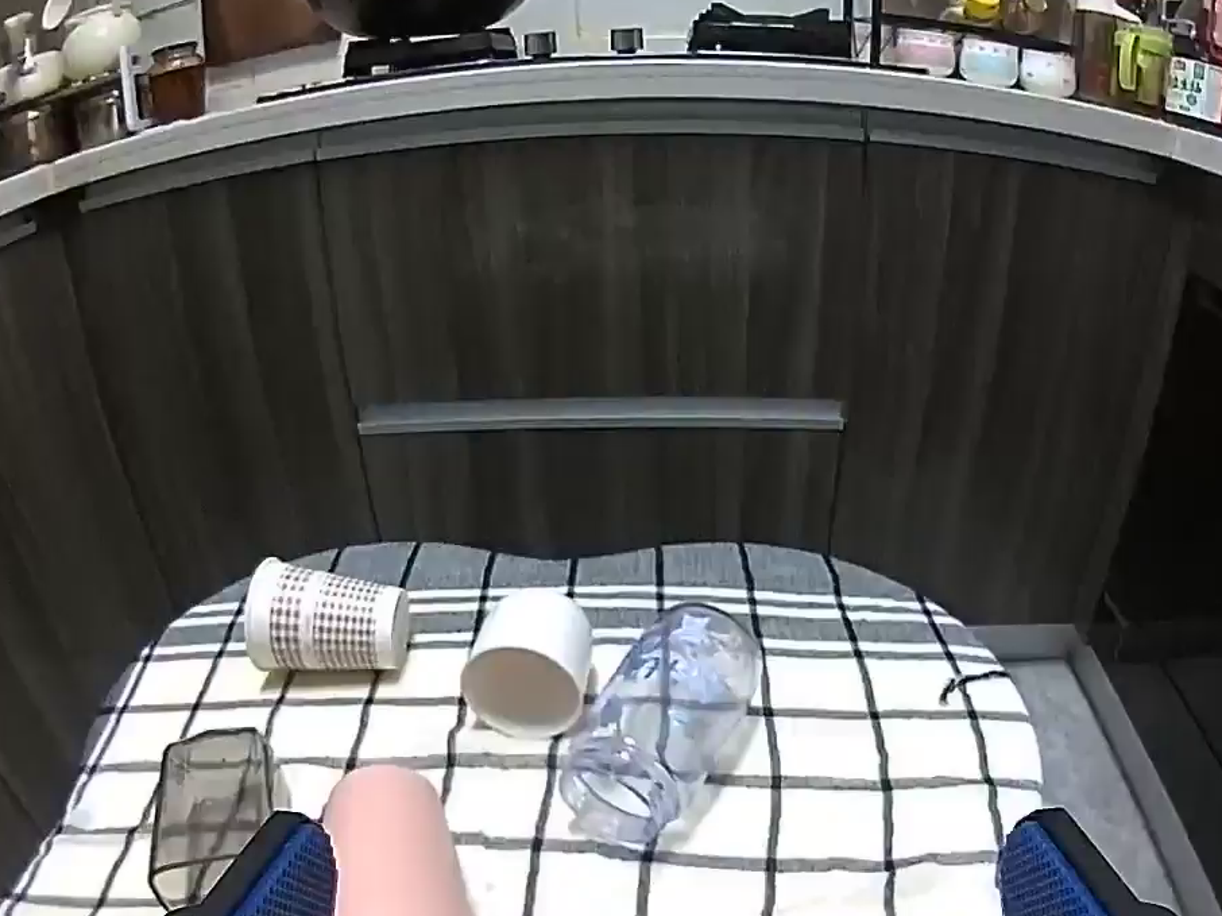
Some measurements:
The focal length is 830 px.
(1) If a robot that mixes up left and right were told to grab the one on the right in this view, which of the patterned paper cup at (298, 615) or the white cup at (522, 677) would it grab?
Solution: The patterned paper cup.
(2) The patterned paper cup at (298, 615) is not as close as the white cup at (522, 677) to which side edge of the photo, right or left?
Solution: Right.
